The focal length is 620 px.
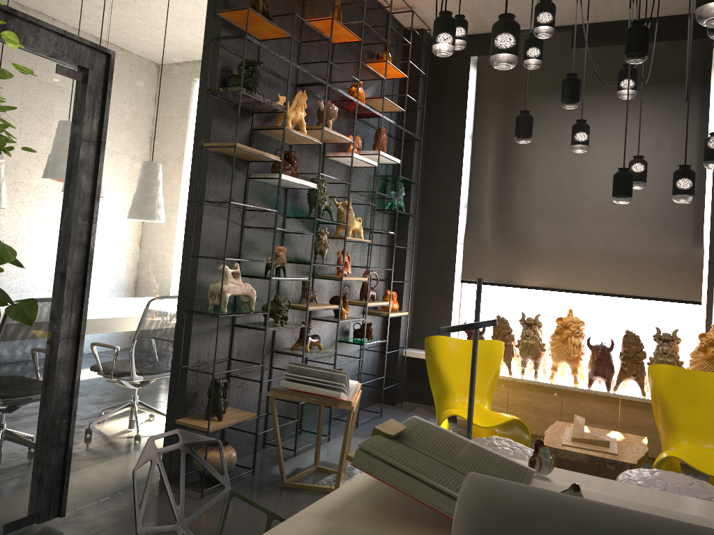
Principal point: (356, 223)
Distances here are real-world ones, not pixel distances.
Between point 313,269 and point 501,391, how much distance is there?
204 centimetres

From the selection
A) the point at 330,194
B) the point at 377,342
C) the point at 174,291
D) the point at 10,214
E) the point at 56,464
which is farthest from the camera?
the point at 377,342

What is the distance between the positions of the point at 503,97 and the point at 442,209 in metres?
1.31

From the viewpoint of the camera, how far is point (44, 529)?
3.03 meters

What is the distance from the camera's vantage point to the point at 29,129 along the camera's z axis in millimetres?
2886

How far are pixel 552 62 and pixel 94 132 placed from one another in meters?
4.59

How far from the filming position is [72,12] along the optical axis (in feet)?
9.94

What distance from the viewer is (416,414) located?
190 cm

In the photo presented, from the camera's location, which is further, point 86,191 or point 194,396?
point 194,396

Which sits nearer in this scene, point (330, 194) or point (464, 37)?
point (464, 37)

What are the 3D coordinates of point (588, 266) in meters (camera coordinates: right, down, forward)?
(2.19, 0.41, 5.83)

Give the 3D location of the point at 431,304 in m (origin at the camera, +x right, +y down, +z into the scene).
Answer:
(0.79, 0.86, 6.49)

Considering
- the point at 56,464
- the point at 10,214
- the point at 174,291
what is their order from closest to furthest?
the point at 10,214 < the point at 56,464 < the point at 174,291

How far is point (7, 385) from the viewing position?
2846 millimetres

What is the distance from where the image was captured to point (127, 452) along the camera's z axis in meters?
3.48

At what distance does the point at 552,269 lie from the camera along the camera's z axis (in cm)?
597

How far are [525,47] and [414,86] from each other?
2.46m

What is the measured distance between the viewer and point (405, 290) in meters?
6.38

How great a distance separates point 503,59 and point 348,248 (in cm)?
1429

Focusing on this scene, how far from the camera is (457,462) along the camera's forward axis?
1681 millimetres

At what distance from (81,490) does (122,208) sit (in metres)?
1.49

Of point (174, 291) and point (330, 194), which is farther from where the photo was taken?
point (330, 194)

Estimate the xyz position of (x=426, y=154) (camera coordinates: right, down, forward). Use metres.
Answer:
(0.75, -0.74, 6.68)
